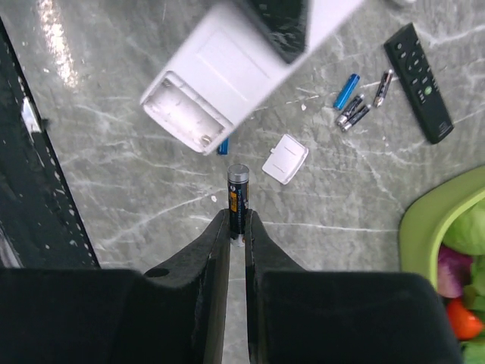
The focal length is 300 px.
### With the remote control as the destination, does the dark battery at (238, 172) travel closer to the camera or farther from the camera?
Farther.

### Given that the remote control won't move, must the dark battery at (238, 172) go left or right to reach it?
Right.

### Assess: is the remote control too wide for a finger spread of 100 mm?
No.

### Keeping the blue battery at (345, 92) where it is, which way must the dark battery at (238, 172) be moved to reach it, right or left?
Right.

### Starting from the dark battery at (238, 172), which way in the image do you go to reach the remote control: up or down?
Up.

